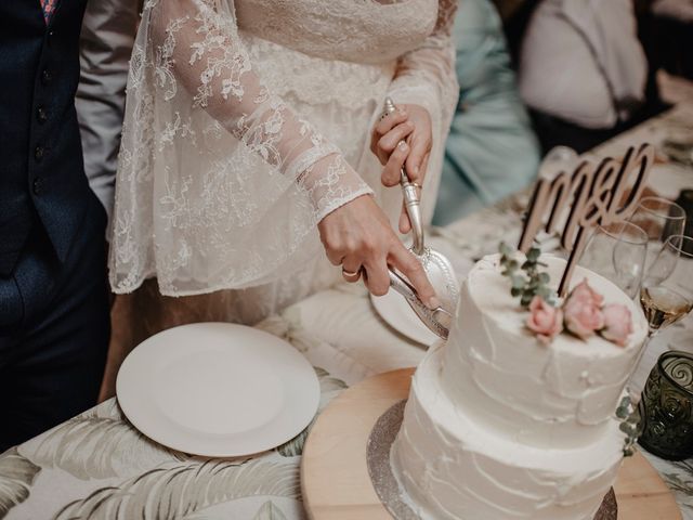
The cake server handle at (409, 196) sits 114 cm from the camera.
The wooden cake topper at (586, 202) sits 88 cm from the camera.
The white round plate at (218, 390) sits 111 cm from the camera.
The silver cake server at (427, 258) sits 116 cm from the camera.
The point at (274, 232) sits 124 cm from the camera.
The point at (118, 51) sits 122 cm from the camera.
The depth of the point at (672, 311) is 115 cm.
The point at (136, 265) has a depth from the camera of 120 cm.
